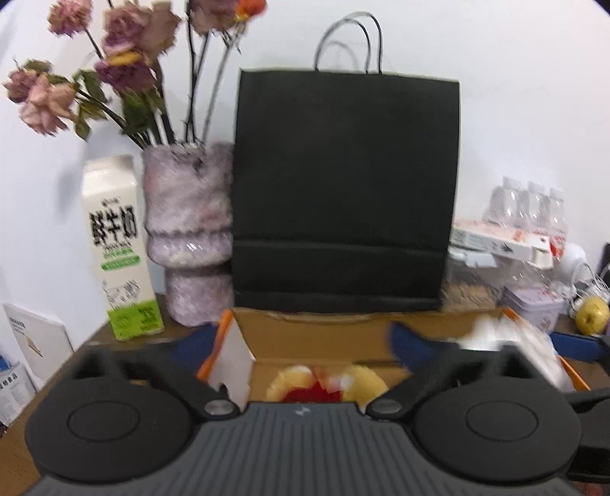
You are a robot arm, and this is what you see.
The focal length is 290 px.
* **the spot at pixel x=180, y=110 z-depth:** 15.1 in.
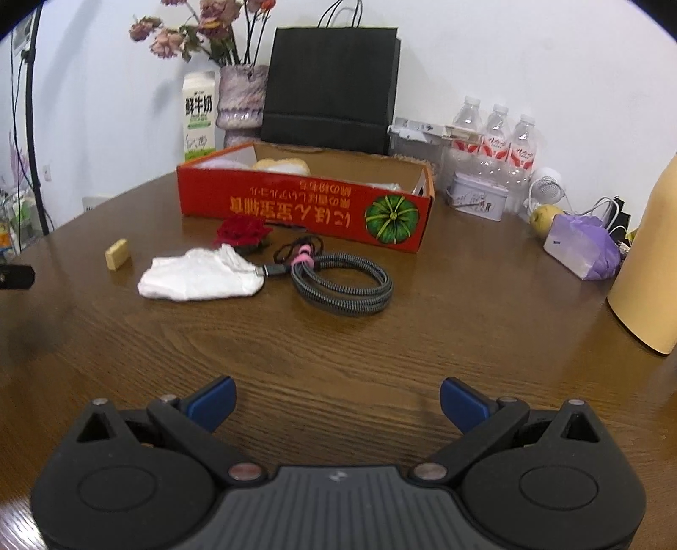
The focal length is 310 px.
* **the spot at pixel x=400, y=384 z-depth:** 7.9 in.
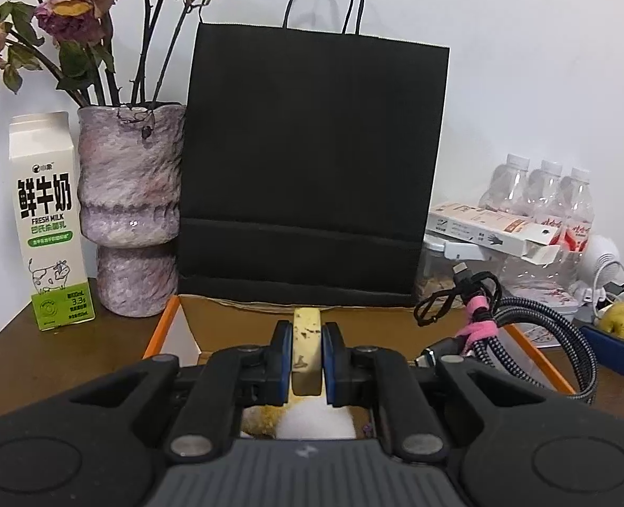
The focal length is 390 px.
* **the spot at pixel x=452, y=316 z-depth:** 15.3 in.
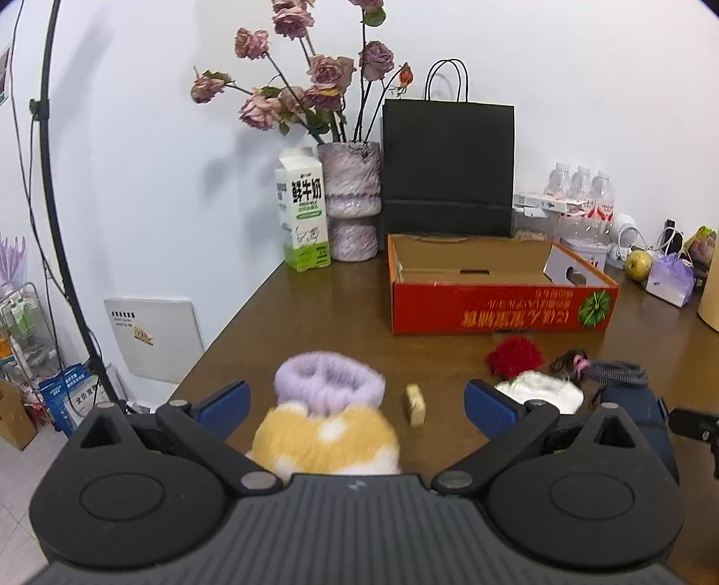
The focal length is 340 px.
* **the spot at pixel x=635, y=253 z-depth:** 21.6 in.
